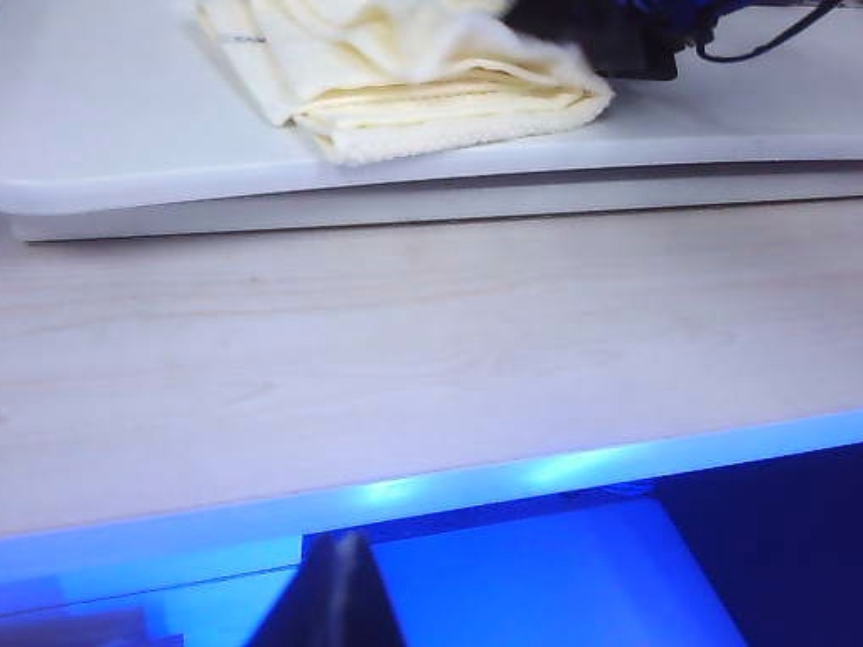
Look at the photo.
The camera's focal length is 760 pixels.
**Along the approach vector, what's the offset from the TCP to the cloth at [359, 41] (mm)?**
about 310 mm

